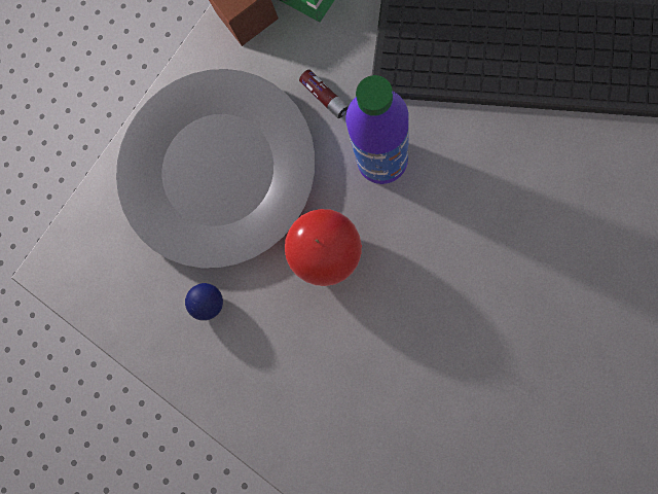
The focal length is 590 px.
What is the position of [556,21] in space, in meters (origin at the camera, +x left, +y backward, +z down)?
(-0.250, -0.642, -0.247)

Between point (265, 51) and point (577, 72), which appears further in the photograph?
point (265, 51)

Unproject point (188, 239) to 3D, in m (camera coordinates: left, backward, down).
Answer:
(0.159, -0.665, -0.009)

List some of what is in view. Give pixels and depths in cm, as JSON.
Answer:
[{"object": "bottle", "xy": [378, 130], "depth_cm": 51.1}, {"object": "ball", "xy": [204, 302], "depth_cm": 62.2}, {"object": "keyboard", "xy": [522, 54], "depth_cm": 64.1}, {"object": "plate", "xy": [215, 168], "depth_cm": 68.1}]

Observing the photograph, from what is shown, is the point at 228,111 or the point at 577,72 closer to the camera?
the point at 577,72

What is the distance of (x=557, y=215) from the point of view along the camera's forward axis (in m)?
0.627

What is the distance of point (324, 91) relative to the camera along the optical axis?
663 millimetres

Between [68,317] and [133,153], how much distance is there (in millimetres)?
204

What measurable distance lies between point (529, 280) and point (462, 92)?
0.715ft

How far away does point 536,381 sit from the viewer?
23.83 inches

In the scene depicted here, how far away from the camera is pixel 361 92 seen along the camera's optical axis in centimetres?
48.1

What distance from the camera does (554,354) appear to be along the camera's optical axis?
0.607m

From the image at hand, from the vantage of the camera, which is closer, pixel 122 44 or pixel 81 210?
pixel 81 210

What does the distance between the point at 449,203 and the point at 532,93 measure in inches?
5.79

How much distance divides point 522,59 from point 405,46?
129mm

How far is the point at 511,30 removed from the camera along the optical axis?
647 millimetres

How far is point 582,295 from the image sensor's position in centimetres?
61.2

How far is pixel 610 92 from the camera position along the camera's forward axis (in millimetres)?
626
